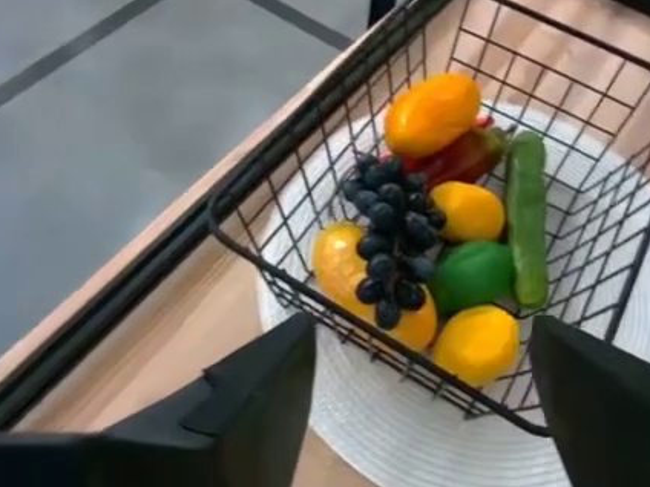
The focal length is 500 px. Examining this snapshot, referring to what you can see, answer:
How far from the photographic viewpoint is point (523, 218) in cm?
37.5

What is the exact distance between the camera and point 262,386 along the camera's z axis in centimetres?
7.3

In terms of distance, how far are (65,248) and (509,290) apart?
4.374 feet

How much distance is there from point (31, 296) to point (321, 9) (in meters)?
1.354

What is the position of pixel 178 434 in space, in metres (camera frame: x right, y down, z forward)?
(-0.017, 0.022, 0.060)

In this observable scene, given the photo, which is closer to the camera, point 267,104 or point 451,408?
point 451,408

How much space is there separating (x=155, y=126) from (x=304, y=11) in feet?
2.365

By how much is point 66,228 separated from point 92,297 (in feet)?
3.884

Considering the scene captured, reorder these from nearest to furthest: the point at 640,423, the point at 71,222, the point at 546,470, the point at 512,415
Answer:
the point at 640,423 < the point at 512,415 < the point at 546,470 < the point at 71,222

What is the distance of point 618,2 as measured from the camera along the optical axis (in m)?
0.565

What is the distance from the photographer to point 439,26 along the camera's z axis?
21.26 inches

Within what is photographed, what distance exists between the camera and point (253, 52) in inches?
69.67

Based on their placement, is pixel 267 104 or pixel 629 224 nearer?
pixel 629 224

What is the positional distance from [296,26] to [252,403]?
1948mm

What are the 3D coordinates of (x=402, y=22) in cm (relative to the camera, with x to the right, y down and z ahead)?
(8.5, -24.0, 53.3)

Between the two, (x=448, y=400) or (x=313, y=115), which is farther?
(x=313, y=115)

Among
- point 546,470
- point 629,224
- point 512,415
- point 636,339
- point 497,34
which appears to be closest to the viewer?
point 512,415

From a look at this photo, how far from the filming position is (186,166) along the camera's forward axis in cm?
153.3

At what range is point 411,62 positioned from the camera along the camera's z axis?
0.513 meters

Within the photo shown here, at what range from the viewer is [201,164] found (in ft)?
5.036

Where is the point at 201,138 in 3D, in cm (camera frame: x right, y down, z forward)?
(-37.1, -32.2, 158.5)

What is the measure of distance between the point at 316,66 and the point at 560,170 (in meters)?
1.421

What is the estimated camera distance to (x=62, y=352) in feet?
1.183
